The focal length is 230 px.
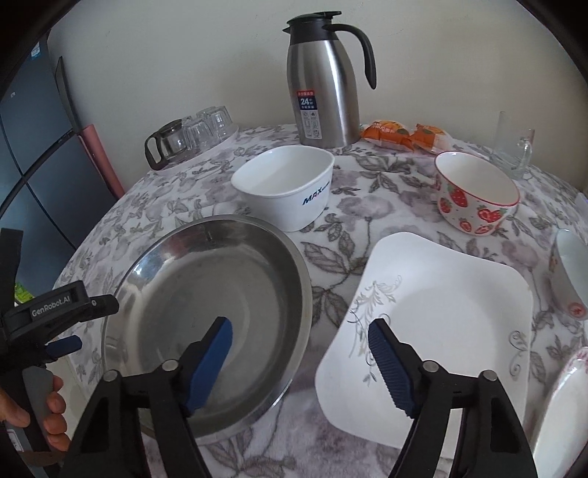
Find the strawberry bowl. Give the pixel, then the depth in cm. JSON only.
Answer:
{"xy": [478, 202], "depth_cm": 15.9}

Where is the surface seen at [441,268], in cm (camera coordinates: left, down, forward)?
(-12.6, 0.9, 17.1)

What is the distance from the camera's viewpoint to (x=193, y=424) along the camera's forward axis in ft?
0.426

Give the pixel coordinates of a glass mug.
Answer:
[513,151]

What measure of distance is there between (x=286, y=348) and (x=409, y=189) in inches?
9.84

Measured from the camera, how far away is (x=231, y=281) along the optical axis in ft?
0.739

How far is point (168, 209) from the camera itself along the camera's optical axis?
13.77 inches

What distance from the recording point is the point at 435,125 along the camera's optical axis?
1.278ft

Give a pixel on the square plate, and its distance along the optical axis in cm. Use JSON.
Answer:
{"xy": [441, 313], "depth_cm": 15.7}

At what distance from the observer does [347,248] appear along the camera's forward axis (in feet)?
0.739

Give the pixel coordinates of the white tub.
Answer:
(287, 184)

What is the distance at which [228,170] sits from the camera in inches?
15.71

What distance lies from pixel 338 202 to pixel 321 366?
0.667 feet

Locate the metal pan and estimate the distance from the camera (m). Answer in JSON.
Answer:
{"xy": [206, 294], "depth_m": 0.220}

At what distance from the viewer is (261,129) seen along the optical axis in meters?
0.535

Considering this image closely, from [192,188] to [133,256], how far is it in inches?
6.77

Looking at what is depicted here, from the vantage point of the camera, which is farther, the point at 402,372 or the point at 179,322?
the point at 179,322

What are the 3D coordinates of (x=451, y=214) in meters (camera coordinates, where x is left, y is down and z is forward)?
(-0.167, -0.049, 0.203)

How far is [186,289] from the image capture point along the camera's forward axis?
23.0 cm

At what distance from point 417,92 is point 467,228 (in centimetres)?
38.5

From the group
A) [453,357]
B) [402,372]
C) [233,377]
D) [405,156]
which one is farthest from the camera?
[405,156]

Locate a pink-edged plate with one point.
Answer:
(566, 397)

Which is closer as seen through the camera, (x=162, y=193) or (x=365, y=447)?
(x=365, y=447)
